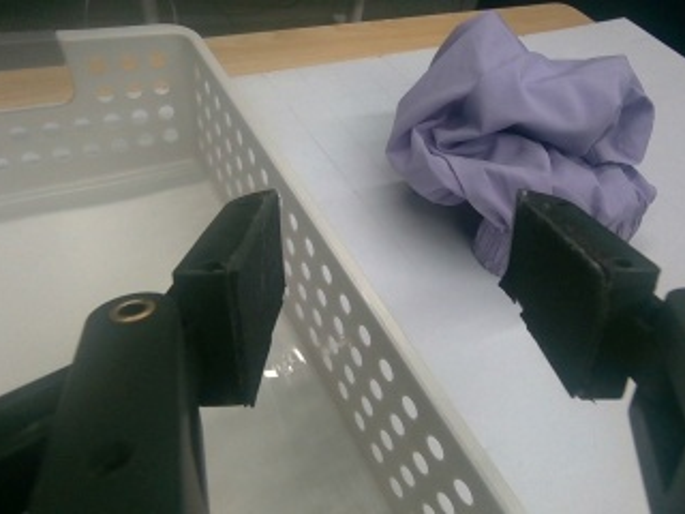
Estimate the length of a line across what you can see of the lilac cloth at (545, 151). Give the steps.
True size: about 17.0 cm
Endpoints: (446, 43), (625, 239)
Size in pixels = sqrt((625 - 446)^2 + (239 - 43)^2) = 265 px
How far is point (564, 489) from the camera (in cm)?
21.6
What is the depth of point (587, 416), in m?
0.240
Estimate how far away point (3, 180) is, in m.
0.251
